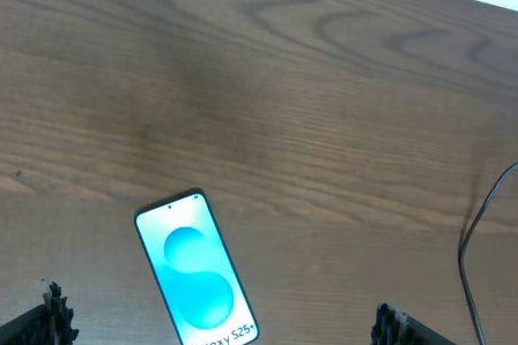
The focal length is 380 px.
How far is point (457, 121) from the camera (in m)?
0.496
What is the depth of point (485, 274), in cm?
45.7
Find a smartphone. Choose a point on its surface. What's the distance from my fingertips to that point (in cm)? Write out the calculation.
Where the fingertips would meet: at (218, 331), depth ~ 9.5 cm
Smartphone: at (202, 292), depth ~ 36.5 cm
Ahead = object depth - fingertip depth = 36.5 - 9.5 = 27.0 cm
Right of the fingertips ~ -1.8 cm
Down from the fingertips ~ 5.8 cm
Straight-line distance = sqrt(ahead**2 + right**2 + down**2) = sqrt(27.0**2 + (-1.8)**2 + 5.8**2) = 27.7 cm
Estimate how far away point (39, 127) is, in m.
0.370
